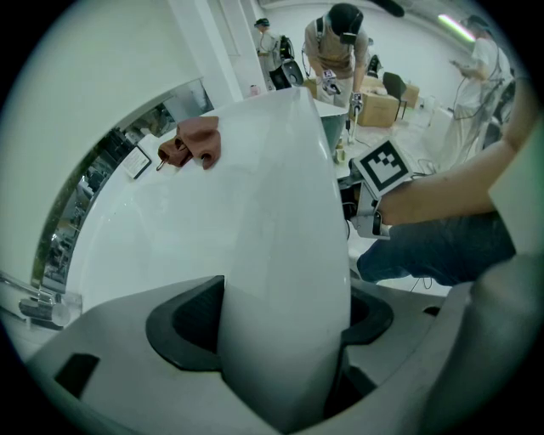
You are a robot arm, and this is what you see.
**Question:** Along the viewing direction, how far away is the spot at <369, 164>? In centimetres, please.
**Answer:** About 14cm.

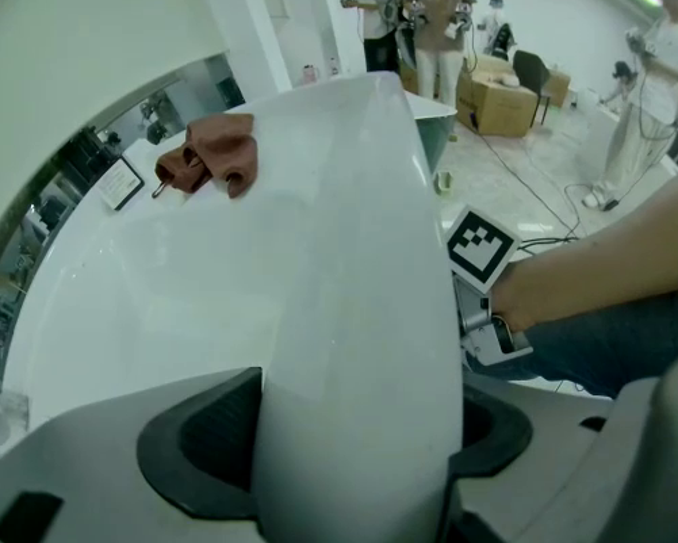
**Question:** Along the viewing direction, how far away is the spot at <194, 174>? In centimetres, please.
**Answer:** About 15cm.

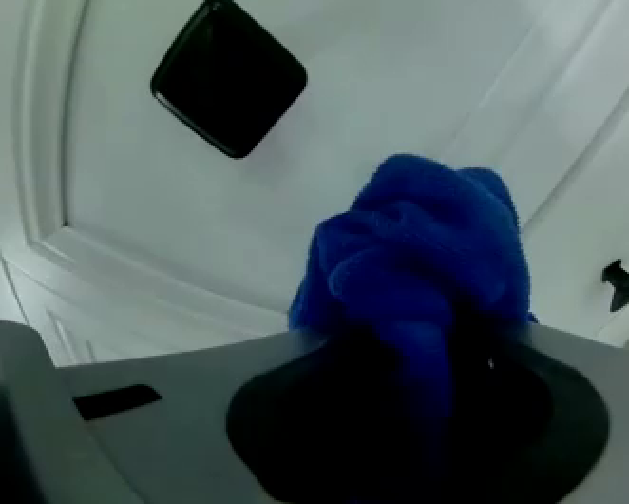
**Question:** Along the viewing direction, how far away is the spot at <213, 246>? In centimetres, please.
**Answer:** About 11cm.

